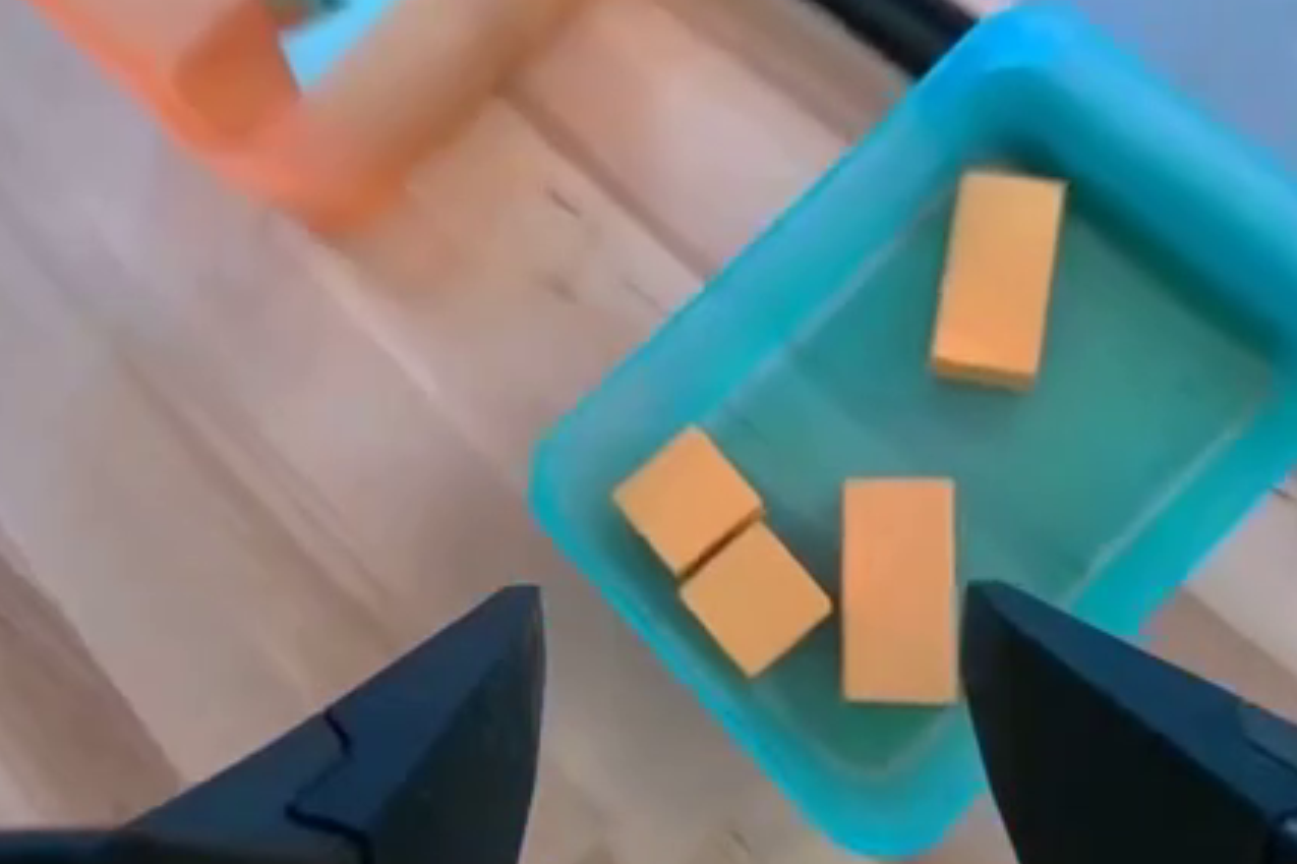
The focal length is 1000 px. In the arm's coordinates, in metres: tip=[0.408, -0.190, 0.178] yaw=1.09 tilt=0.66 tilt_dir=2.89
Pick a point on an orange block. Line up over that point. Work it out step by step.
Orange block: at (898, 511)
Spot straight below the gripper: (816, 697)
Offset right in the picture ≈ 0.025 m
Offset up in the picture ≈ 0.050 m
Picture right, in the arm's axes = (cos(yaw), sin(yaw)) = (cos(1.09), sin(1.09)) = (0.462, 0.887)
Picture up, in the arm's axes = (-sin(yaw), cos(yaw)) = (-0.887, 0.462)
Move = offset right * picture right + offset up * picture up = 0.025 * (0.462, 0.887) + 0.050 * (-0.887, 0.462) = (-0.033, 0.045) m
Target = tip + move = (0.408, -0.190) + (-0.033, 0.045) = (0.375, -0.145) m
Distance to move = sqrt((-0.033)^2 + 0.045^2) = 0.056 m
Already lined up (within 0.02 m)? 0.056 >= 0.02, so no
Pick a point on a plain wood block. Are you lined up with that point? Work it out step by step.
Plain wood block: at (755, 599)
Spot straight below the gripper: (816, 697)
Offset right in the picture ≈ -0.015 m
Offset up in the picture ≈ 0.024 m
Picture right, in the arm's axes = (cos(yaw), sin(yaw)) = (cos(1.09), sin(1.09)) = (0.462, 0.887)
Picture up, in the arm's axes = (-sin(yaw), cos(yaw)) = (-0.887, 0.462)
Move = offset right * picture right + offset up * picture up = -0.015 * (0.462, 0.887) + 0.024 * (-0.887, 0.462) = (-0.028, -0.002) m
Target = tip + move = (0.408, -0.190) + (-0.028, -0.002) = (0.380, -0.192) m
Distance to move = sqrt((-0.028)^2 + (-0.002)^2) = 0.028 m
Lined up (within 0.02 m)? 0.028 >= 0.02, so no
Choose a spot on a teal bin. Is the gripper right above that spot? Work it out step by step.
Teal bin: at (1237, 303)
Spot straight below the gripper: (816, 697)
Offset right in the picture ≈ 0.122 m
Offset up in the picture ≈ 0.106 m
Picture right, in the arm's axes = (cos(yaw), sin(yaw)) = (cos(1.09), sin(1.09)) = (0.462, 0.887)
Picture up, in the arm's axes = (-sin(yaw), cos(yaw)) = (-0.887, 0.462)
Move = offset right * picture right + offset up * picture up = 0.122 * (0.462, 0.887) + 0.106 * (-0.887, 0.462) = (-0.038, 0.157) m
Target = tip + move = (0.408, -0.190) + (-0.038, 0.157) = (0.370, -0.033) m
Distance to move = sqrt((-0.038)^2 + 0.157^2) = 0.162 m
Lined up (within 0.02 m)? 0.162 >= 0.02, so no
